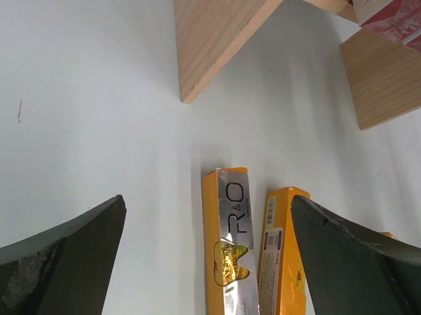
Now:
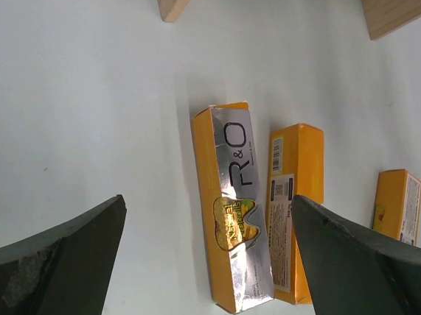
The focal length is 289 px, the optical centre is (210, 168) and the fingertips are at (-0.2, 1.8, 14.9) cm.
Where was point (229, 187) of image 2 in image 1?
[227, 233]
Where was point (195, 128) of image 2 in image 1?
[204, 185]
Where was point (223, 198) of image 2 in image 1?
[222, 242]
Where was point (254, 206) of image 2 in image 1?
[247, 251]
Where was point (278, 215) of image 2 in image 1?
[268, 262]
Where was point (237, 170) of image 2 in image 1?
[235, 220]
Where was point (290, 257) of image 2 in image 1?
[276, 300]
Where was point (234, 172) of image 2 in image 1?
[232, 222]
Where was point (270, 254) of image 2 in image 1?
[260, 295]
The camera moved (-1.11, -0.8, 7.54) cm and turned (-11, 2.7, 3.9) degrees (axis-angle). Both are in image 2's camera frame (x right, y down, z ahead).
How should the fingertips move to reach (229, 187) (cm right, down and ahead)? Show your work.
In image 1: (227, 233)
Lens distortion: small
Without the rotation = (227, 233) rotated by (11, -2.7, -3.9) degrees = (215, 176)
Shift in x = 215 - 229 = -14 px
Pixels from centre = 215 - 210 = 5 px
Depth = (focal length · move right - pixels from centre · move ahead) / shift = (289 · (-1.11) - 5 · 7.54) / (-14) = (-320.79 - 37.7) / (-14) = -358.49 / (-14) = 25.6 cm
Right of the camera = (x - centre x) · depth / focal length = (229 - 210) · 25.6 / 289 = 1.7 cm
Down from the camera = (y - centre y) · depth / focal length = (187 - 168) · 25.6 / 289 = 1.7 cm
From the fingertips = (right, down, depth) - fingertips = (1.7, 1.7, 25.6) - (-0.2, 1.8, 14.9) = (1.9, -0.1, 10.7) cm
Would the fingertips close on that exact spot? no
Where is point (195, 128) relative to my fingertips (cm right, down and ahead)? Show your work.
In image 1: (204, 185)
Lens distortion: small
Without the rotation = (204, 185) rotated by (11, -2.7, -3.9) degrees = (190, 130)
Shift in x = 190 - 195 = -5 px, too small to triangulate
Estimated depth ≈ 29.3 cm
Right of the camera = (x - centre x) · depth / focal length = (195 - 210) · 29.3 / 289 = -1.5 cm
Down from the camera = (y - centre y) · depth / focal length = (128 - 168) · 29.3 / 289 = -4.1 cm
From the fingertips = (right, down, depth) - fingertips = (-1.5, -4.1, 29.3) - (-0.2, 1.8, 14.9) = (-1.3, -5.9, 14.4) cm
Would the fingertips close on that exact spot? no
